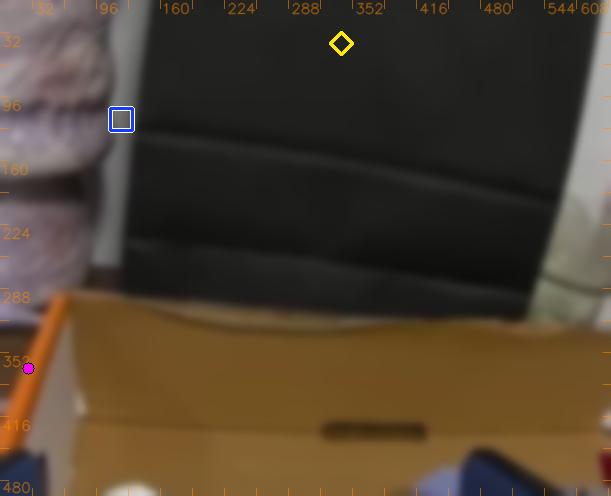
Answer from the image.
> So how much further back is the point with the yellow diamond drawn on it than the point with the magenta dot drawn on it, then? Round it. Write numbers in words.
thirteen centimetres
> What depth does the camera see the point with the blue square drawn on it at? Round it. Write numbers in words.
forty-five centimetres
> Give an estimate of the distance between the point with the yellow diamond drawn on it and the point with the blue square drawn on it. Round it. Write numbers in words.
eighteen centimetres
